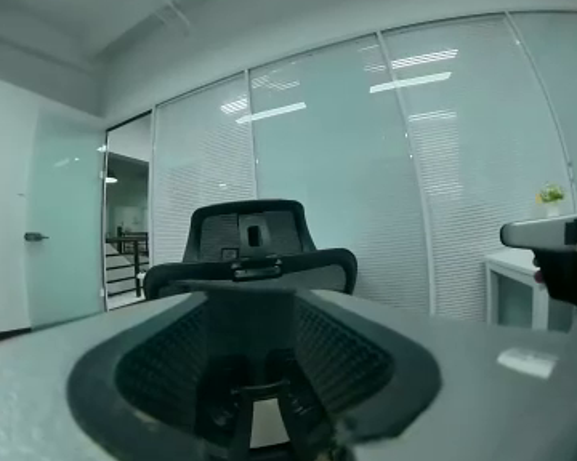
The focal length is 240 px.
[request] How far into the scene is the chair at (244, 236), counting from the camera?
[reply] 49.9 centimetres, roughly.
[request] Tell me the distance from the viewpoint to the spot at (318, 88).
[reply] About 154.9 centimetres from the camera.
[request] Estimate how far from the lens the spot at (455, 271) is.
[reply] Somewhere near 139.0 centimetres.
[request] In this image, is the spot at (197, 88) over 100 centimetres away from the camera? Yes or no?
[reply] yes
